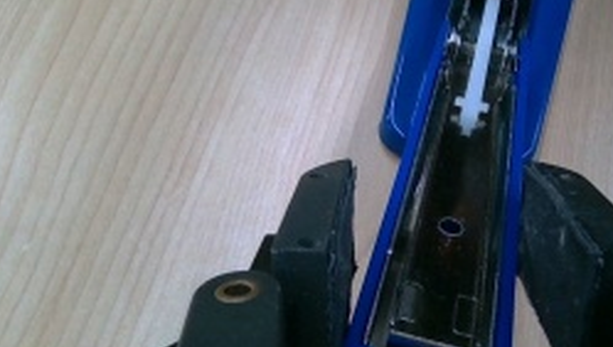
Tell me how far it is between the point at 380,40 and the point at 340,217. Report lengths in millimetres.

approximately 118mm

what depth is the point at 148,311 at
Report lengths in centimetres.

approximately 15.9cm

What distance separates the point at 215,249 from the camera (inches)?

approximately 6.5in

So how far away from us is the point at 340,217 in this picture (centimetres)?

approximately 8.4cm

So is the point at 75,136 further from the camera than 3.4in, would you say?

yes

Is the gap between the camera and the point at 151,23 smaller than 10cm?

no

